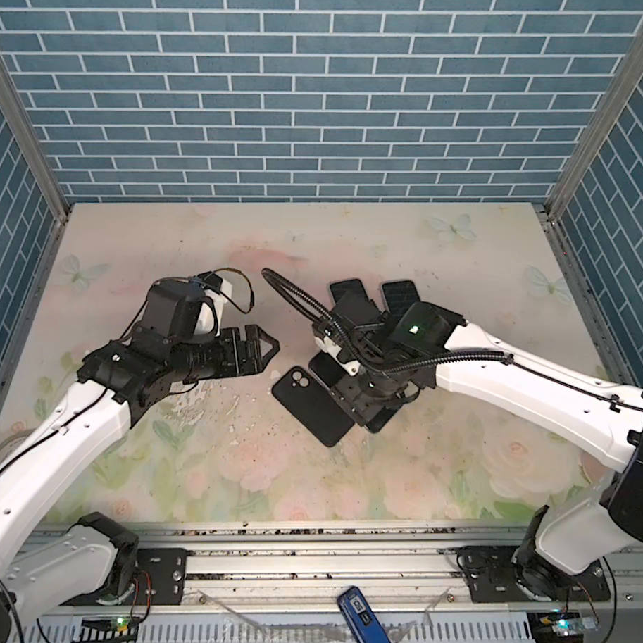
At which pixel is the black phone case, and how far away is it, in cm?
(313, 406), 92.6 cm
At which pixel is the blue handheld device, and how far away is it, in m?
(372, 640), 0.692 m
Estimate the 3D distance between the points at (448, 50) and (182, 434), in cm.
84.6
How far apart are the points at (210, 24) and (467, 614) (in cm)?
101.9
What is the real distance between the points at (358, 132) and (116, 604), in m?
0.928
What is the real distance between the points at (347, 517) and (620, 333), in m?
0.672
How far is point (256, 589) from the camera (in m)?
0.745
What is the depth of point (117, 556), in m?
0.641
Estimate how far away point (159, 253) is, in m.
1.149
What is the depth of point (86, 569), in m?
0.593
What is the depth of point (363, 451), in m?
0.873
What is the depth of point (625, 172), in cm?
102.3
